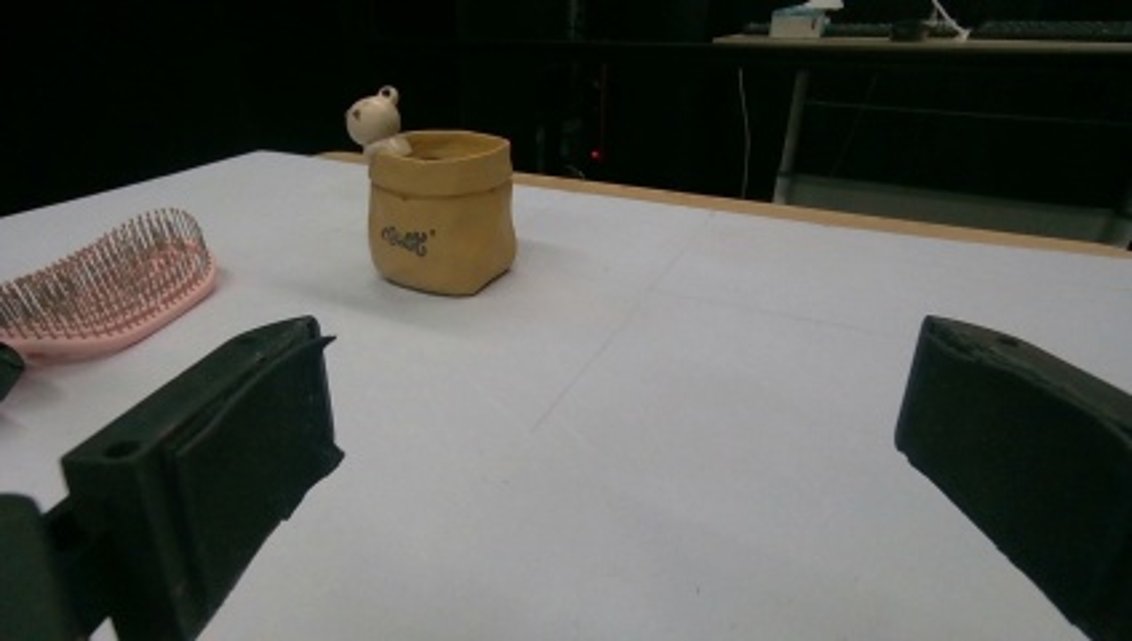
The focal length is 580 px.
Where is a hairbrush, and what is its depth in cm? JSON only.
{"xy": [108, 295], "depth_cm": 30.2}
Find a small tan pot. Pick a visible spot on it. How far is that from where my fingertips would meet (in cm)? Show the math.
Where the fingertips would meet: at (610, 354), depth ≈ 11.2 cm
Small tan pot: at (441, 228), depth ≈ 30.5 cm
Ahead = object depth - fingertip depth = 30.5 - 11.2 = 19.3 cm
Right of the fingertips ≈ -7.3 cm
Down from the fingertips ≈ -5.5 cm
Distance = √(ahead² + right² + down²) = √(19.3² + (-7.3)² + (-5.5)²) = 21.4 cm
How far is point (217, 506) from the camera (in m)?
0.065
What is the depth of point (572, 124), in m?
2.062
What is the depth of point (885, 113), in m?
1.532
